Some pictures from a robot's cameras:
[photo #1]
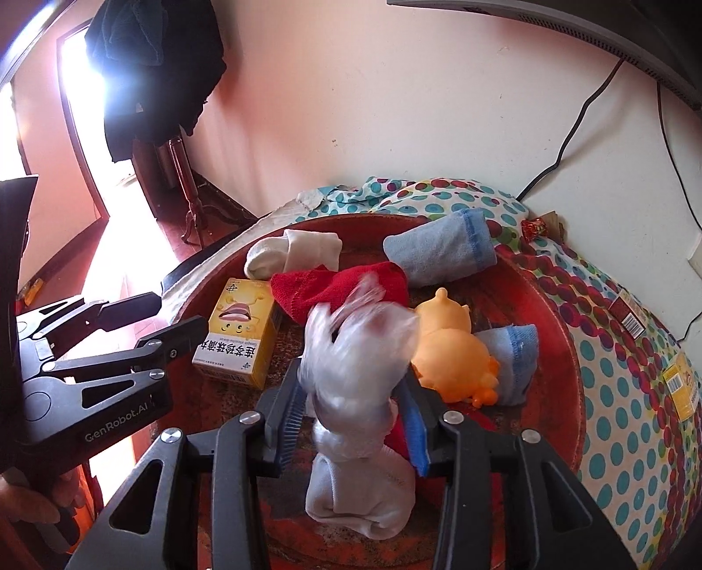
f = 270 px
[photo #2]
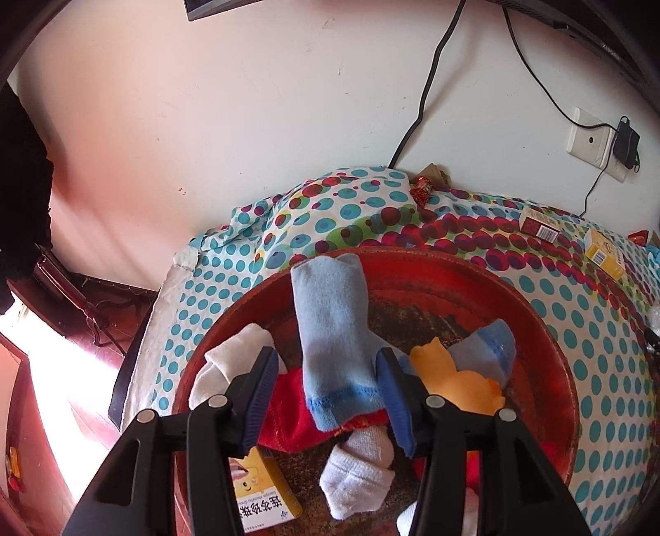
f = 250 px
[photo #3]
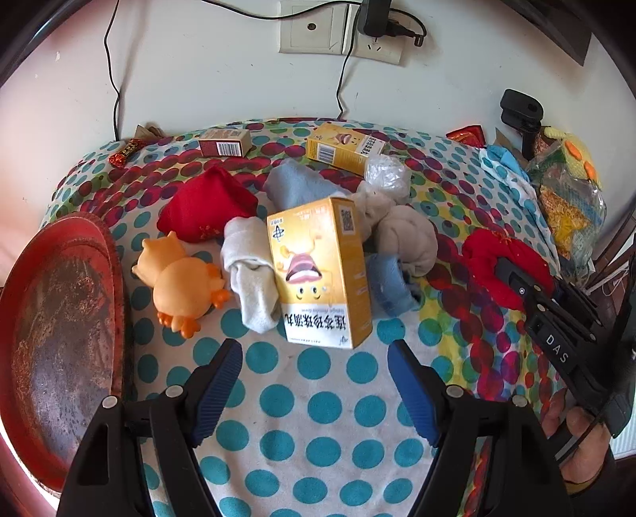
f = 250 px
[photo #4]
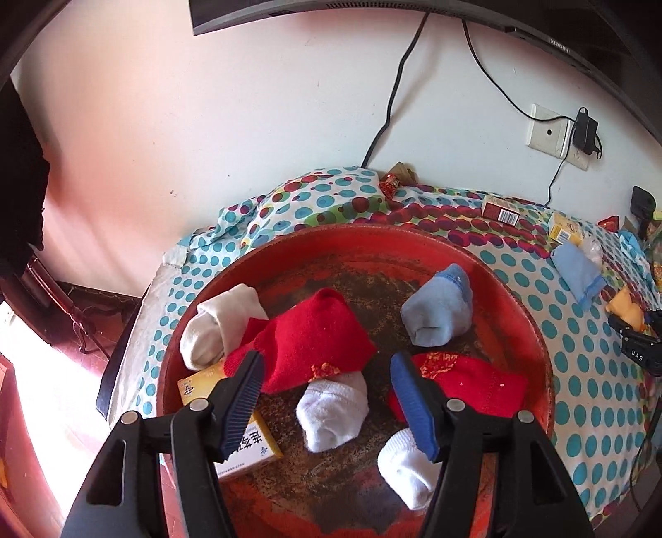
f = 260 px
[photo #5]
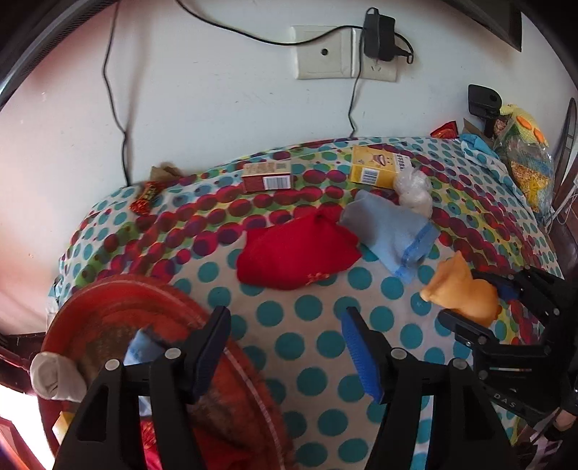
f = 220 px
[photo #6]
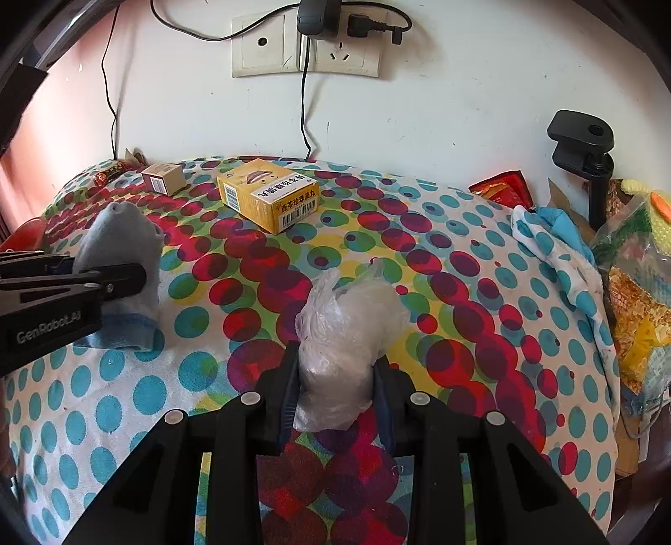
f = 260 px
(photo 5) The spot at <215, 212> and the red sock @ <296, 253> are 6 inches apart.
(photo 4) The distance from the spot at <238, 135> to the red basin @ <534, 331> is 20 inches.
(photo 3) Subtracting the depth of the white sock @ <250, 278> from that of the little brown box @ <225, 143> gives 4 inches.
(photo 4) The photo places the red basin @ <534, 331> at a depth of 6 inches.
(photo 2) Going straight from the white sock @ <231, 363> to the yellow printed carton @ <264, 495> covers 4 inches.
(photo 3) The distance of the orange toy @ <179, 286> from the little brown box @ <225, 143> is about 8 inches.
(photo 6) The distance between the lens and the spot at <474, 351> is 5 inches.
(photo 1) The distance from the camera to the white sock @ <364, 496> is 4 inches.
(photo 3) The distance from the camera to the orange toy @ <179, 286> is 6 inches.
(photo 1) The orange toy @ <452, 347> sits 6 inches from the camera.
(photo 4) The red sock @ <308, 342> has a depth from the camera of 6 inches.
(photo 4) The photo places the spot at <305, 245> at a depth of 11 inches.
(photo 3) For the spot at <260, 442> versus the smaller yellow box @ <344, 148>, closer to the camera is the spot at <260, 442>.
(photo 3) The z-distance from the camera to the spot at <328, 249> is 5 inches.
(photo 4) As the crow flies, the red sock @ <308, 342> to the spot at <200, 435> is 4 inches.
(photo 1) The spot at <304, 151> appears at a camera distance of 27 inches.
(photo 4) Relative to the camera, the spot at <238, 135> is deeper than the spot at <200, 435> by 13 inches.
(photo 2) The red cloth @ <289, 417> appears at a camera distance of 6 inches.
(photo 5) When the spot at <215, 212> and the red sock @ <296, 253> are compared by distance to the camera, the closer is the red sock @ <296, 253>.
